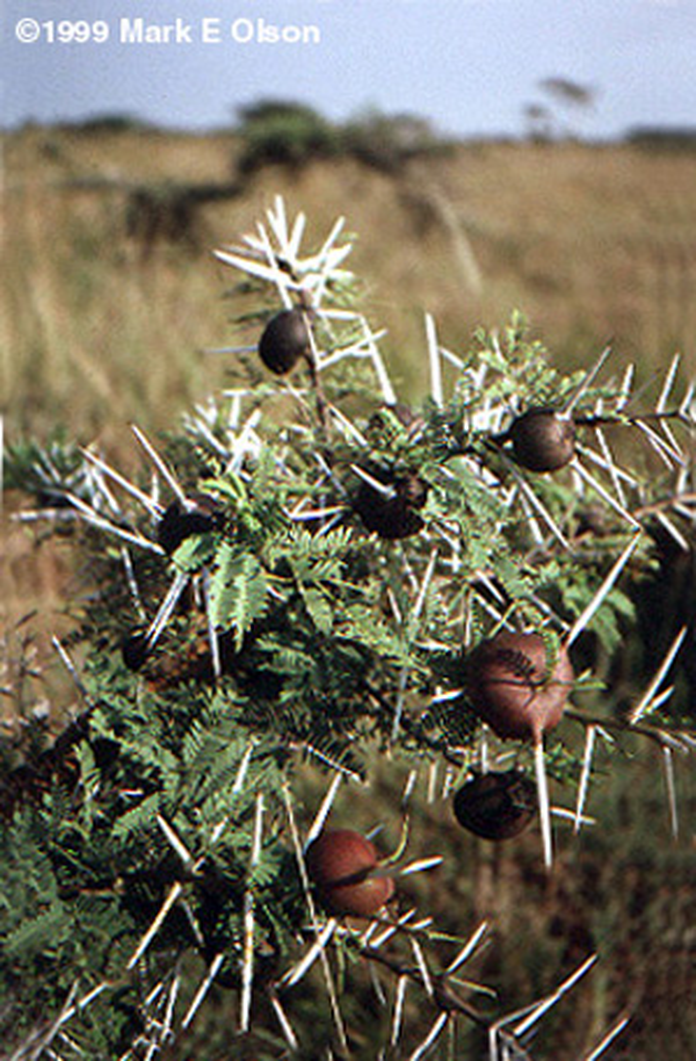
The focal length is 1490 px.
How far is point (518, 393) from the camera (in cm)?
45.8
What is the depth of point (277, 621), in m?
0.472
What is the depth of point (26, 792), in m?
0.495
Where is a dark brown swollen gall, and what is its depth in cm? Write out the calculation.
Pixel: (518, 686)
Edge pixels: (488, 639), (546, 732)
Apparent span = √((546 - 488)² + (732 - 639)²) = 110 px
Real span ≈ 3.1 cm
Distance = focal length × real span / apparent span = 1490 × 3.1 / 110 = 42.0 cm
